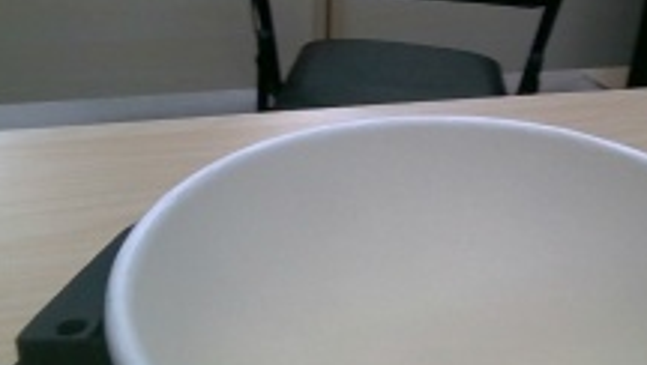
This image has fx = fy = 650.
Depth estimate for the cup at [465, 342], please. Use cm. Number only.
11.6
Give me the range from the camera to pixel [495, 201]. Use cm. Number only.
11.2
Can you tell if pixel [61, 109] is more than 90 cm away from the camera? Return a boolean.
True
How far is pixel [585, 330] from me, looking through this camera? Use cm. Number only.
10.0
How far back from the lens is pixel [37, 157]? Use cm. Number only.
35.9
How far is pixel [333, 31] beyond pixel [187, 279] as seen from the camera? Use cm. Number only.
144.1
Please report the distance between the lens and pixel [591, 318]. Use cm. Number only.
9.9
